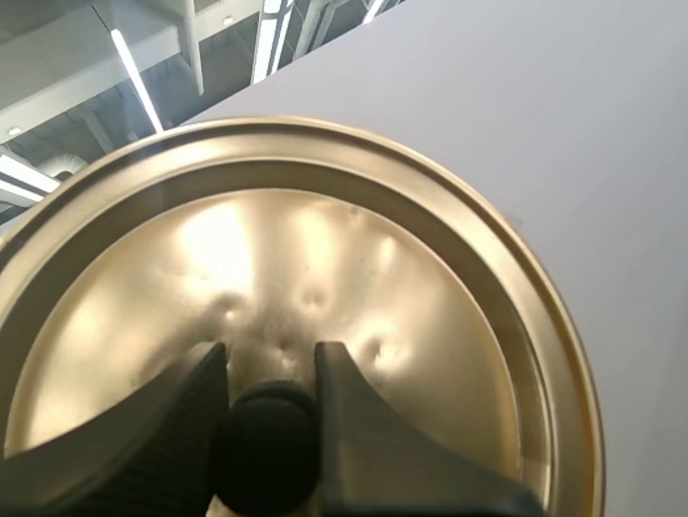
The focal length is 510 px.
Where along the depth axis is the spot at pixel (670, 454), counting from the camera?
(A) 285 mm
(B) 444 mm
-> (A) 285 mm
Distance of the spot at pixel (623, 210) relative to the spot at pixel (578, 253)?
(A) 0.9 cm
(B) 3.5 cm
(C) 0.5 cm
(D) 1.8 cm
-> (B) 3.5 cm
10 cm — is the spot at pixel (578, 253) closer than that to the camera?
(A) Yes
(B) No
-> (B) No
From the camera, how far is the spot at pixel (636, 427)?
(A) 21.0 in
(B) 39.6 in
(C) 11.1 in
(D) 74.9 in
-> (C) 11.1 in
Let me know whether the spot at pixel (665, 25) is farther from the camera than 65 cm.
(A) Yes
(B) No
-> (B) No
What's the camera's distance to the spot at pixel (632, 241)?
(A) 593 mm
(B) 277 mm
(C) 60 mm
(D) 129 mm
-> (B) 277 mm
